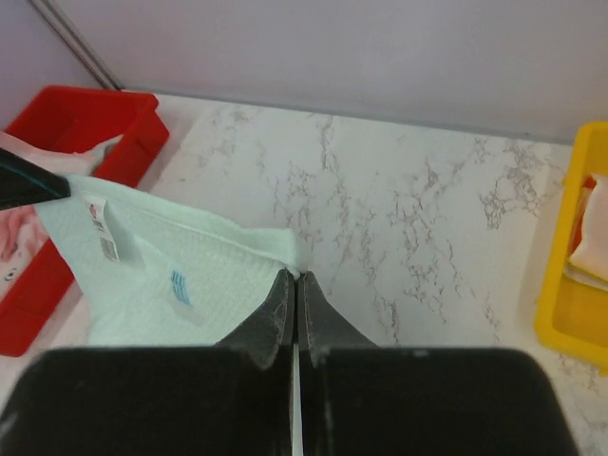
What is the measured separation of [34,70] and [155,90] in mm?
209

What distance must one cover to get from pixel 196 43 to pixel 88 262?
455 mm

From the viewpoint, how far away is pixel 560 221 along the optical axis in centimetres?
34.2

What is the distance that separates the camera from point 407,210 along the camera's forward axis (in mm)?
458

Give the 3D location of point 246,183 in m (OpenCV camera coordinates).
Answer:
(-0.082, -0.066, 0.547)

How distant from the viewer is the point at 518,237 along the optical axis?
1.333 feet

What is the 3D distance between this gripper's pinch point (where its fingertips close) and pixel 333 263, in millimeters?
302

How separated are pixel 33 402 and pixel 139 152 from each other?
0.617m

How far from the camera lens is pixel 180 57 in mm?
633

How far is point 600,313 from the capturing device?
1.146 feet

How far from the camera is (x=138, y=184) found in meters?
0.606

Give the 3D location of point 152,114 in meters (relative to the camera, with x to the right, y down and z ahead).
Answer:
(-0.238, -0.182, 0.587)

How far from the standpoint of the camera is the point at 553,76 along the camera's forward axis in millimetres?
401

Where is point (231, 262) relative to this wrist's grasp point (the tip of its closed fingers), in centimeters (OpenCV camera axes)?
(-3.1, -0.5, 2.5)

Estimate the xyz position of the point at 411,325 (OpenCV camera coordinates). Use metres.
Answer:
(0.115, 0.101, 0.390)

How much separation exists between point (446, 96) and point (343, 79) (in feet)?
0.469

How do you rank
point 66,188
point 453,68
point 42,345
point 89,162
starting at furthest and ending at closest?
point 89,162, point 42,345, point 453,68, point 66,188

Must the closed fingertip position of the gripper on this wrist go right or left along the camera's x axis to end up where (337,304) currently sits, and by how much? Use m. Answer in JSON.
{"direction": "right", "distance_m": 0.042}

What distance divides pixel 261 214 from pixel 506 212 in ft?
0.998

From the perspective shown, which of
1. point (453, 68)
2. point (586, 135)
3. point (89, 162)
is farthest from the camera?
point (89, 162)

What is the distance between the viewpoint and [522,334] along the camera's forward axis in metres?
0.358

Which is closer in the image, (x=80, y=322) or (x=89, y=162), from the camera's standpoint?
(x=80, y=322)

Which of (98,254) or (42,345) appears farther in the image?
(42,345)

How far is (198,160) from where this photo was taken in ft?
1.969

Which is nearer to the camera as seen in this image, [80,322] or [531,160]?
[531,160]

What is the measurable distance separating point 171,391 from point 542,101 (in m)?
0.520

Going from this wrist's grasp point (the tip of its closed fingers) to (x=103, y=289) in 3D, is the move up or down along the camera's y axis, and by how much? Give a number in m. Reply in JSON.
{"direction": "down", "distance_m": 0.022}
